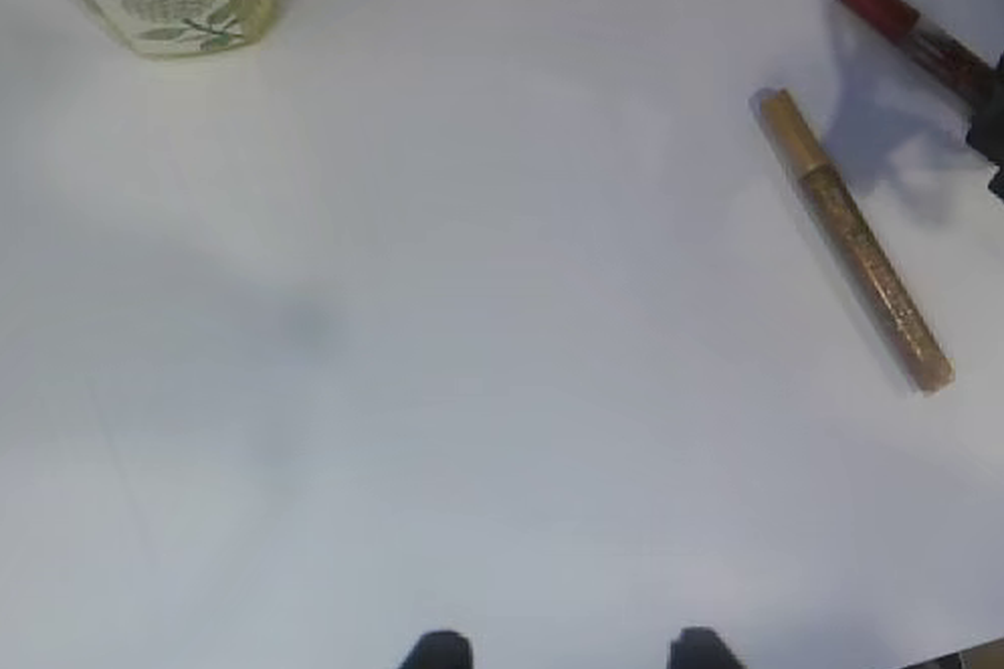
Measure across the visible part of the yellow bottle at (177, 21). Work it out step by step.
Actual span ~ 5.7 cm
Opposite edges: (104, 21), (271, 21)
Apparent span = 271 - 104 = 167 px
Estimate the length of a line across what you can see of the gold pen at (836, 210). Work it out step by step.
Actual span ~ 12.7 cm
Opposite edges: (770, 98), (940, 387)
Apparent span = sqrt((940 - 770)**2 + (387 - 98)**2) = 335 px
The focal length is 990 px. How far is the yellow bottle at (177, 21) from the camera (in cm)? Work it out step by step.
Depth = focal length * actual span / apparent span = 990 * 5.7 / 167 = 33.8 cm
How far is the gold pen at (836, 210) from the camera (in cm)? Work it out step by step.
Depth = focal length * actual span / apparent span = 990 * 12.7 / 335 = 37.5 cm
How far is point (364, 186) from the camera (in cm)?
36.9
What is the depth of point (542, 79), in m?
0.376
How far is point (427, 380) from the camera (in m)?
0.372
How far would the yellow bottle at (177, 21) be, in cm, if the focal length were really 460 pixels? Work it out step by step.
Depth = focal length * actual span / apparent span = 460 * 5.7 / 167 = 15.7 cm
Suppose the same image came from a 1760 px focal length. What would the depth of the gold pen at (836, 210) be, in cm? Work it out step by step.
Depth = focal length * actual span / apparent span = 1760 * 12.7 / 335 = 66.7 cm
